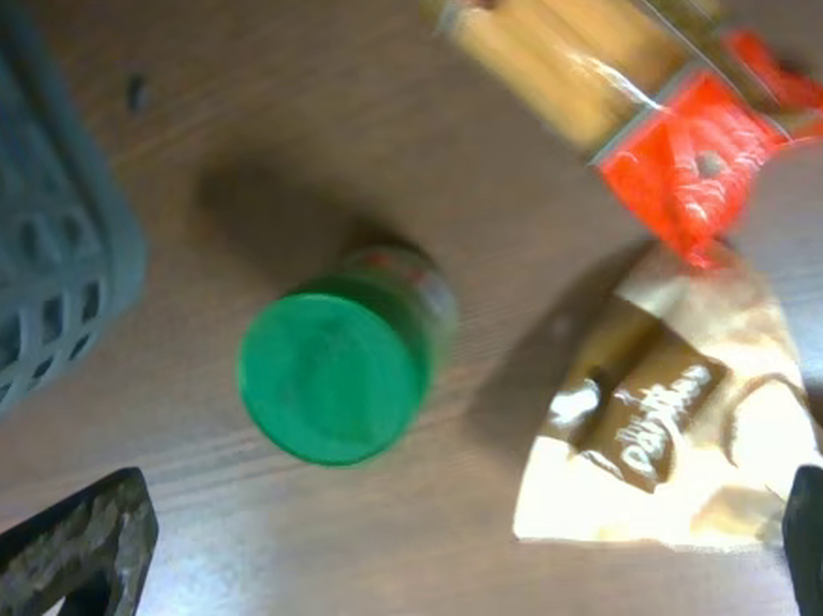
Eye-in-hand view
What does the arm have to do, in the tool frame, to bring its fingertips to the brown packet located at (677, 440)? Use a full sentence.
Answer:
Move the gripper 8.3 cm to the right, 9.4 cm down and 12.9 cm forward.
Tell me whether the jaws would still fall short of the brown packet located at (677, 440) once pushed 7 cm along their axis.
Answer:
yes
